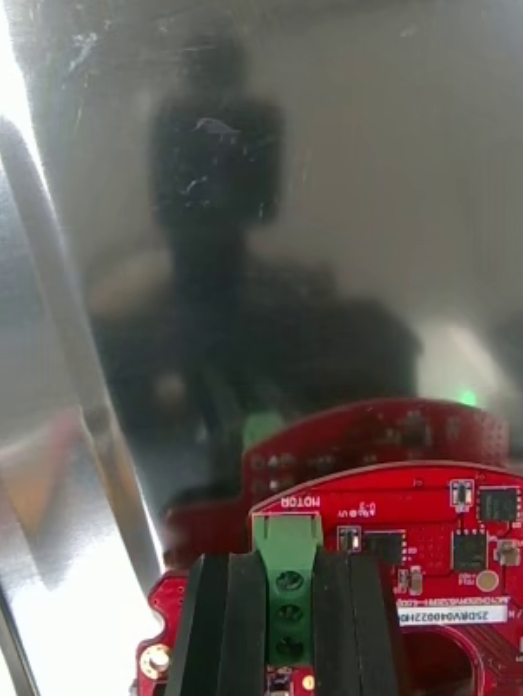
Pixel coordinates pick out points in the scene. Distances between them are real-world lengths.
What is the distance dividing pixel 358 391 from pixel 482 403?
0.073 ft

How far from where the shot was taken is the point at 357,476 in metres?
0.115

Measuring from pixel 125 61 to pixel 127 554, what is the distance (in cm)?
8.2

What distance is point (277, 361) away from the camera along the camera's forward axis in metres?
0.115

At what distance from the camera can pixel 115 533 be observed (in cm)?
12.3

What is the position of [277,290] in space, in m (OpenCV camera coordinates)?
(0.003, -0.009, 0.111)

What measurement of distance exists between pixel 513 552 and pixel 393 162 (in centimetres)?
6.8

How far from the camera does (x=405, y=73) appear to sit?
0.102 meters

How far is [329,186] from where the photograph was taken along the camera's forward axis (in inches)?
4.20

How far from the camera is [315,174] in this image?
0.106 meters

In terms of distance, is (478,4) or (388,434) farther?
(388,434)

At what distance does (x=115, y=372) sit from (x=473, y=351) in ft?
0.197

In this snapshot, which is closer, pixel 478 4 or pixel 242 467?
pixel 478 4

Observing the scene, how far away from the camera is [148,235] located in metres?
0.108

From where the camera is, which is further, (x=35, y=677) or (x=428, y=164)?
(x=35, y=677)

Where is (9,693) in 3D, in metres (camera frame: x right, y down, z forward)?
(-0.043, 0.059, 0.129)

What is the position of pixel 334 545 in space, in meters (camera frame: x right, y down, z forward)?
(0.012, 0.032, 0.117)

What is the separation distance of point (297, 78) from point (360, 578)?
7.5 centimetres

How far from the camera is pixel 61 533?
122mm

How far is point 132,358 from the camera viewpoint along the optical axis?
0.373 ft

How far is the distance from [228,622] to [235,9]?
87mm
